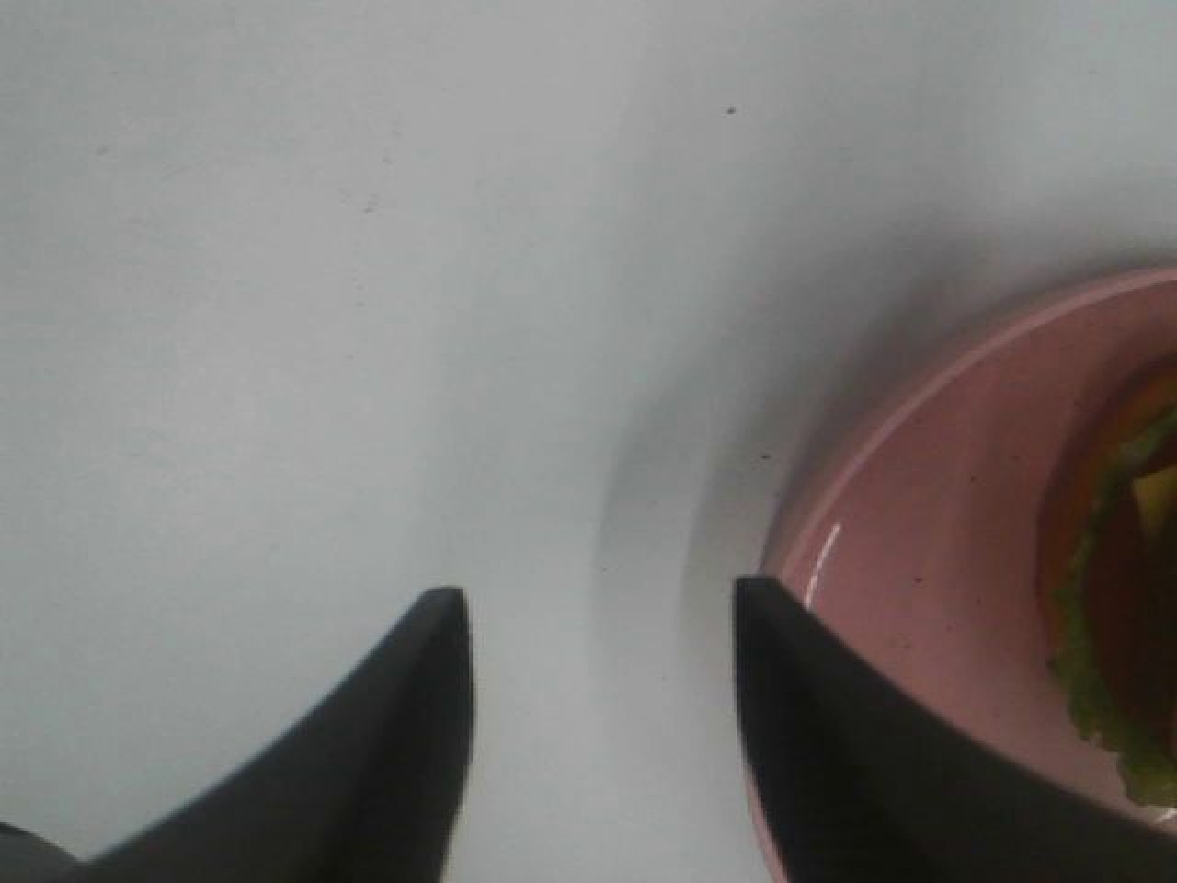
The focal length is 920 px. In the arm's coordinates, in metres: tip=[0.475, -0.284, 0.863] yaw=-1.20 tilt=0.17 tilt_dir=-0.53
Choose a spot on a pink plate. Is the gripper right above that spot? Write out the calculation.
Pink plate: pixel (883, 433)
Spot straight below the gripper: (521, 420)
Error right in the picture: about 0.086 m
Error up in the picture: about -0.001 m
Picture right, in the arm's axes = (cos(yaw), sin(yaw)) = (cos(-1.20), sin(-1.20)) = (0.362, -0.932)
Picture up, in the arm's axes = (-sin(yaw), cos(yaw)) = (0.932, 0.362)
Move = error right * picture right + error up * picture up = 0.086 * (0.362, -0.932) + (-0.001) * (0.932, 0.362) = (0.030, -0.081) m
Target = tip + move = (0.475, -0.284) + (0.030, -0.081) = (0.505, -0.365) m
Distance to move = sqrt(0.030^2 + (-0.081)^2) = 0.086 m
Lined up (within 0.02 m)? 0.086 >= 0.02, so no
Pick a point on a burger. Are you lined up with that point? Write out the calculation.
Burger: pixel (1113, 534)
Spot straight below the gripper: (521, 420)
Error right in the picture: about 0.135 m
Error up in the picture: about -0.022 m
Picture right, in the arm's axes = (cos(yaw), sin(yaw)) = (cos(-1.20), sin(-1.20)) = (0.362, -0.932)
Picture up, in the arm's axes = (-sin(yaw), cos(yaw)) = (0.932, 0.362)
Move = error right * picture right + error up * picture up = 0.135 * (0.362, -0.932) + (-0.022) * (0.932, 0.362) = (0.028, -0.134) m
Target = tip + move = (0.475, -0.284) + (0.028, -0.134) = (0.503, -0.418) m
Distance to move = sqrt(0.028^2 + (-0.134)^2) = 0.137 m
Lined up (within 0.02 m)? 0.137 >= 0.02, so no
